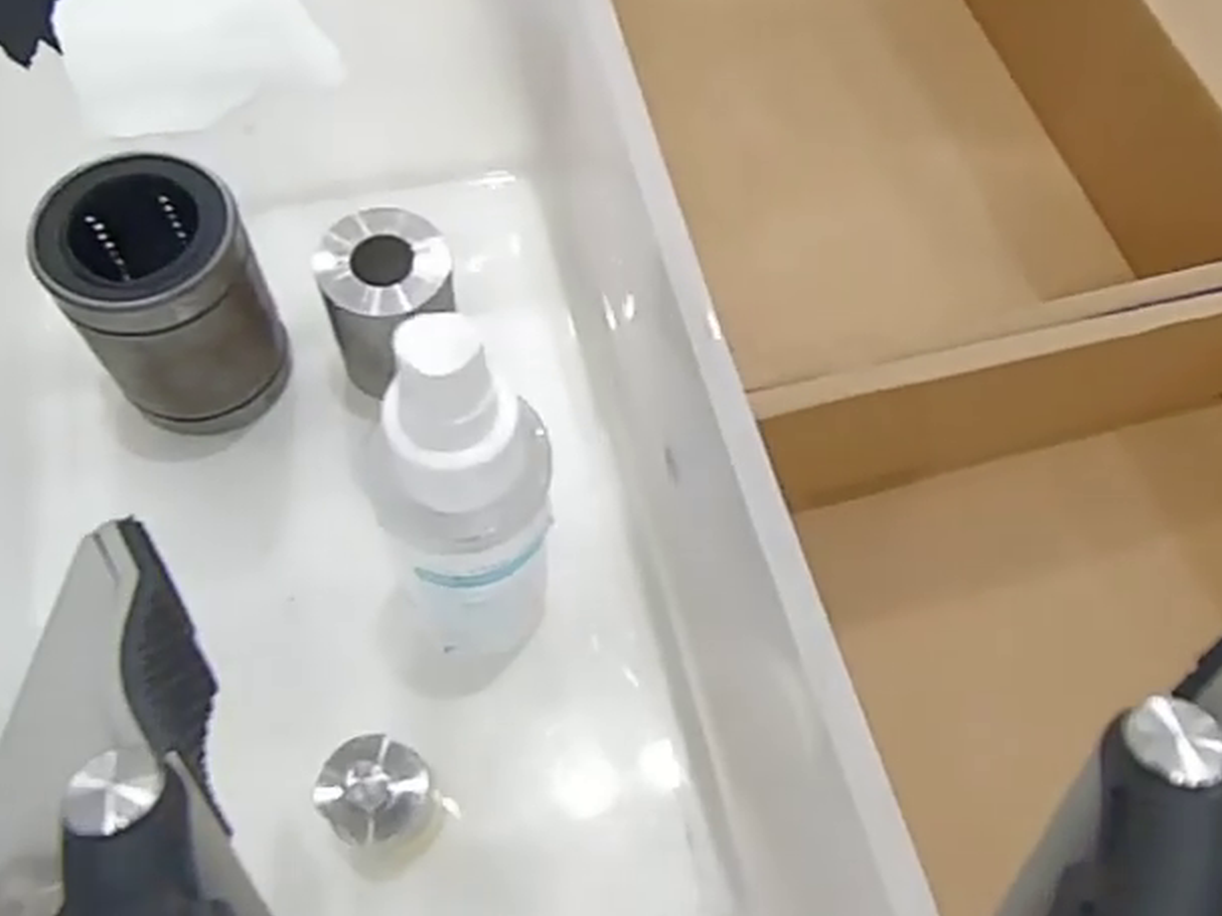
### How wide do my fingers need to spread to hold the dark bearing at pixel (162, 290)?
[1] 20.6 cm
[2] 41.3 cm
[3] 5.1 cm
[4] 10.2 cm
[3] 5.1 cm

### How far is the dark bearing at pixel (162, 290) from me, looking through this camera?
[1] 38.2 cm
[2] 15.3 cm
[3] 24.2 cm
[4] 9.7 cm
[3] 24.2 cm

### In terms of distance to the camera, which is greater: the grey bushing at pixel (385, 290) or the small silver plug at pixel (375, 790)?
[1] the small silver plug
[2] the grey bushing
[2] the grey bushing

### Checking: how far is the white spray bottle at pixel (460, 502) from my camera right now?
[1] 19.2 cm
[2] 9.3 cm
[1] 19.2 cm

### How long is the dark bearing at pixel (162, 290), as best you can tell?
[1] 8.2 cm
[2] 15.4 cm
[1] 8.2 cm

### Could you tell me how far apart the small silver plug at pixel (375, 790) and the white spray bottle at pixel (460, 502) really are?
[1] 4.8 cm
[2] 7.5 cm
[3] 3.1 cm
[2] 7.5 cm

